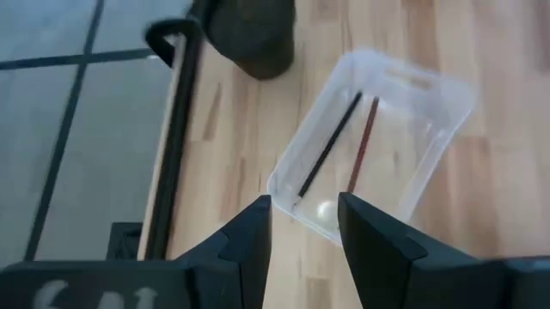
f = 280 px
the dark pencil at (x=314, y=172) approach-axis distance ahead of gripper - 23 cm.
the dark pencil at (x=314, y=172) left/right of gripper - Right.
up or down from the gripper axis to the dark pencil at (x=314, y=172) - Down.
